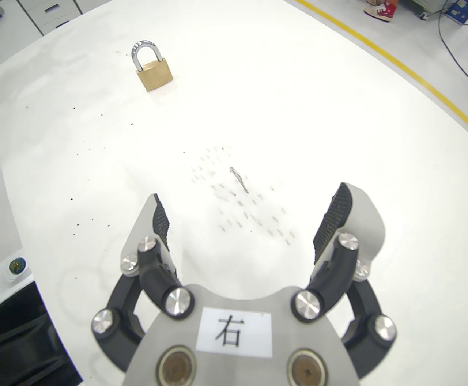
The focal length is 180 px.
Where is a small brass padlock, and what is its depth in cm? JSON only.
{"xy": [153, 72], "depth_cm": 23.8}
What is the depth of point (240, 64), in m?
0.28
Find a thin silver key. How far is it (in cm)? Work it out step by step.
Pixel: (239, 180)
Endpoints: (230, 166), (248, 190)
Apparent span = √((248 - 230)² + (190 - 166)²) = 30 px
Physical span ≈ 3.7 cm
Depth = focal length · physical span / apparent span = 180 · 3.7 / 30 = 22.2 cm
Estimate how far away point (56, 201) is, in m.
0.20
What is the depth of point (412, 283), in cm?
17.1
